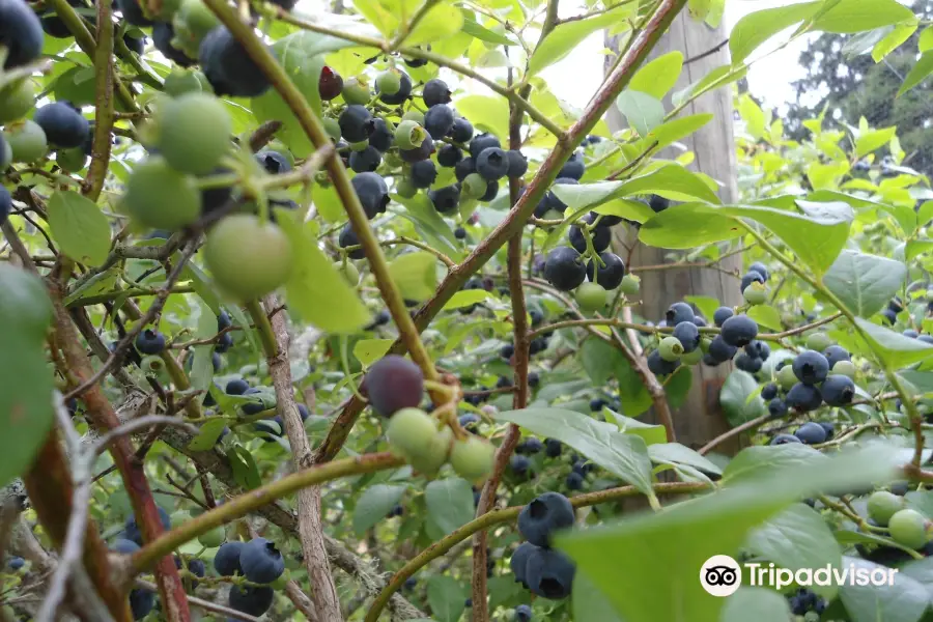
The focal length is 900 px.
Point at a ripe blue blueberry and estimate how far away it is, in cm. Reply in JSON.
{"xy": [393, 385], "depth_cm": 18.0}
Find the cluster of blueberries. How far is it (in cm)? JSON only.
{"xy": [539, 550], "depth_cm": 27.4}
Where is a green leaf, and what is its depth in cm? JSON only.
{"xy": [590, 441], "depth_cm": 23.5}
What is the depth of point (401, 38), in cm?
21.8
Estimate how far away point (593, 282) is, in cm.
37.6
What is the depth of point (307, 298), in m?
0.18
